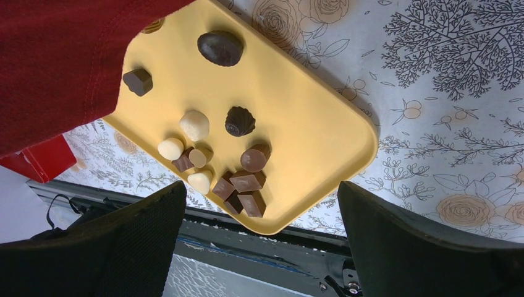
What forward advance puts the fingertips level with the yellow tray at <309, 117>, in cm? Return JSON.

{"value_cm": 9}

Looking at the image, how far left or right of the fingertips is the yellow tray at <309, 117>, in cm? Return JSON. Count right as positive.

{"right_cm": 4}

